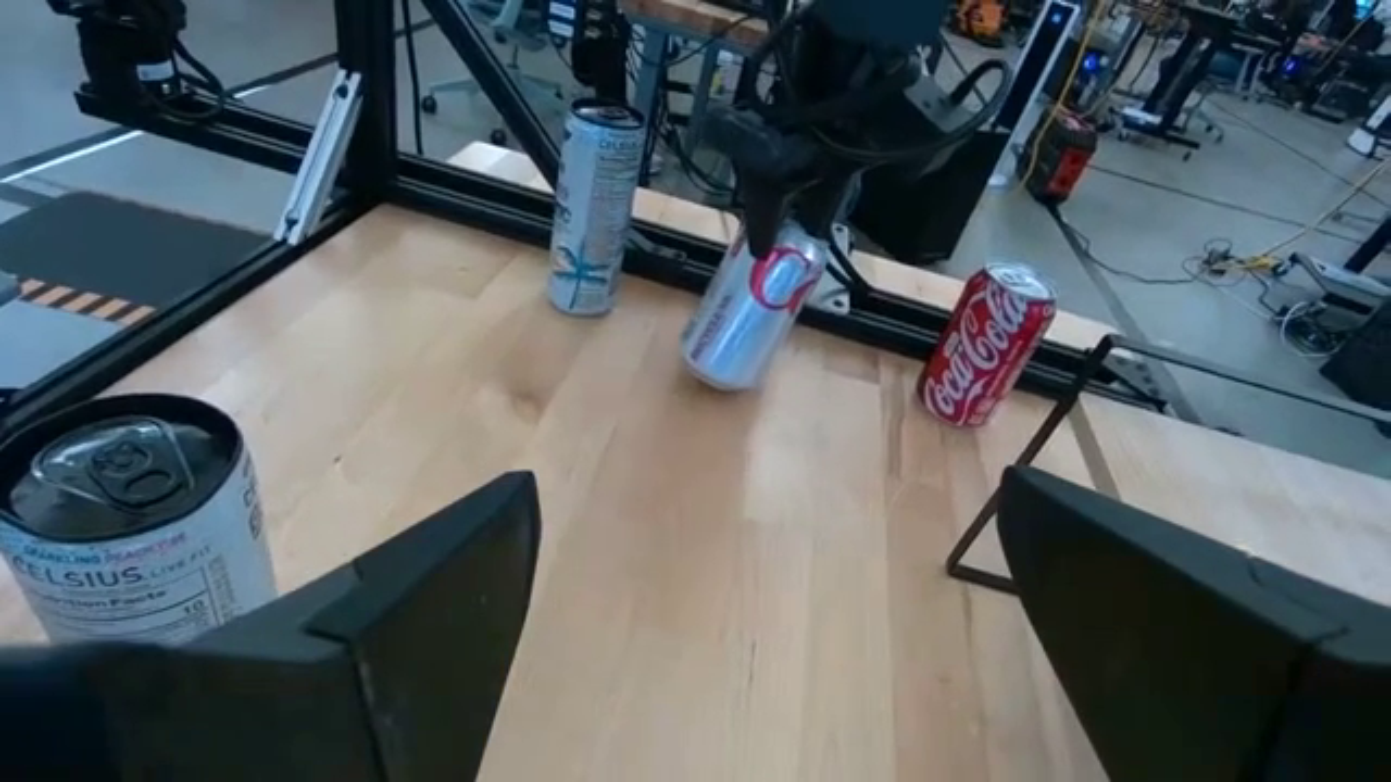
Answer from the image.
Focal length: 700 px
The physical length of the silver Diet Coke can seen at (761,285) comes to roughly 12.2 cm.
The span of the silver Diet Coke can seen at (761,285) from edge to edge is 6.2 cm.
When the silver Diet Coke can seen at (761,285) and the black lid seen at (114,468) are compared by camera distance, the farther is the silver Diet Coke can.
